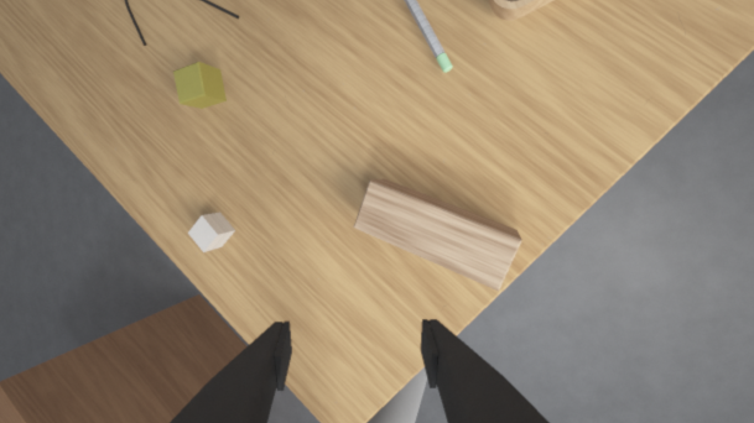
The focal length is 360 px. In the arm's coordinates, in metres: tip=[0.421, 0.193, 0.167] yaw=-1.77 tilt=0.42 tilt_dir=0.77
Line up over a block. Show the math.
Block: pixel (438, 231)
Where the gripper would land: (431, 239)
Gap right in the image ≈ 0.006 m
Gap up in the image ≈ 0.005 m
Image right, in the arm's axes = (cos(yaw), sin(yaw)) = (cos(-1.77), sin(-1.77)) = (-0.198, -0.980)
Image up, in the arm's axes = (-sin(yaw), cos(yaw)) = (0.980, -0.198)
Move = gap right × image right + gap up × image up = 0.006 × (-0.198, -0.980) + 0.005 × (0.980, -0.198) = (0.004, -0.007) m
Goal = tip + move = (0.421, 0.193) + (0.004, -0.007) = (0.425, 0.186) m
Length of the move = √(0.004² + (-0.007)²) = 0.008 m
Lined up to begin with (within 0.02 m)? 0.008 < 0.02, so yes
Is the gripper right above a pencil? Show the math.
Pencil: pixel (411, 3)
Where the gripper would land: (431, 239)
Gap right in the image ≈ -0.022 m
Gap up in the image ≈ 0.183 m
Image right, in the arm's axes = (cos(yaw), sin(yaw)) = (cos(-1.77), sin(-1.77)) = (-0.198, -0.980)
Image up, in the arm's axes = (-sin(yaw), cos(yaw)) = (0.980, -0.198)
Move = gap right × image right + gap up × image up = -0.022 × (-0.198, -0.980) + 0.183 × (0.980, -0.198) = (0.184, -0.015) m
Goal = tip + move = (0.421, 0.193) + (0.184, -0.015) = (0.605, 0.178) m
Length of the move = √(0.184² + (-0.015)²) = 0.185 m
Lined up (within 0.02 m)? 0.185 ≥ 0.02, so no
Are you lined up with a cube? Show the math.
Cube: pixel (199, 85)
Where the gripper would land: (431, 239)
Gap right in the image ≈ -0.215 m
Gap up in the image ≈ 0.130 m
Image right, in the arm's axes = (cos(yaw), sin(yaw)) = (cos(-1.77), sin(-1.77)) = (-0.198, -0.980)
Image up, in the arm's axes = (-sin(yaw), cos(yaw)) = (0.980, -0.198)
Move = gap right × image right + gap up × image up = -0.215 × (-0.198, -0.980) + 0.130 × (0.980, -0.198) = (0.170, 0.185) m
Goal = tip + move = (0.421, 0.193) + (0.170, 0.185) = (0.591, 0.378) m
Length of the move = √(0.170² + 0.185²) = 0.251 m
Lined up (within 0.02 m)? 0.251 ≥ 0.02, so no
